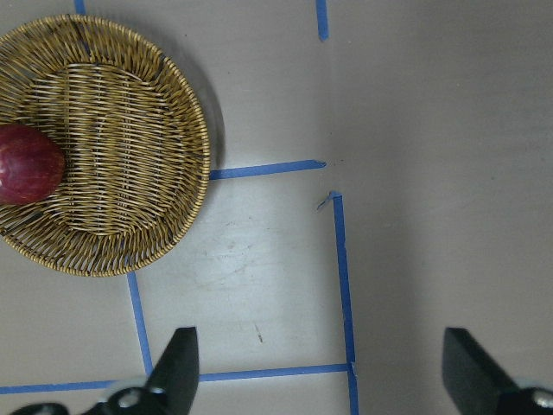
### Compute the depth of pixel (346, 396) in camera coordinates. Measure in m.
0.470 metres

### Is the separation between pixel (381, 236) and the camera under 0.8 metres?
Yes

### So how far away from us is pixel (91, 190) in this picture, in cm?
43.0 centimetres

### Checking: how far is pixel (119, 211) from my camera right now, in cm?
43.2 centimetres

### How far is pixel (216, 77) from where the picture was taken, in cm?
40.8 centimetres

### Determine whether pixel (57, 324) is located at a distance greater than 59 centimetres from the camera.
No

